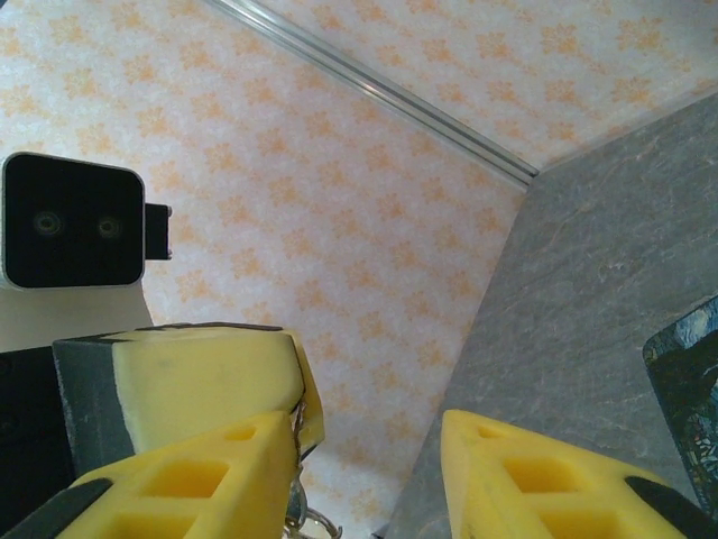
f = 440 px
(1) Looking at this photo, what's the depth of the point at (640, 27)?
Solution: 50.7 cm.
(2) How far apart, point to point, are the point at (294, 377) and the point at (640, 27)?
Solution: 61.3 cm.
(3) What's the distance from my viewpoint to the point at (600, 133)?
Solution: 68.5 cm.
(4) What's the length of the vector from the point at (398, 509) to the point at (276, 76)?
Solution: 77.7 cm.
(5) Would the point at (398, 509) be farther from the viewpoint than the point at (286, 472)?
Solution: Yes.
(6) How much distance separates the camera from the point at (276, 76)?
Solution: 79.2 cm.
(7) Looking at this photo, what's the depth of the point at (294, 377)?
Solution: 9.3 cm.
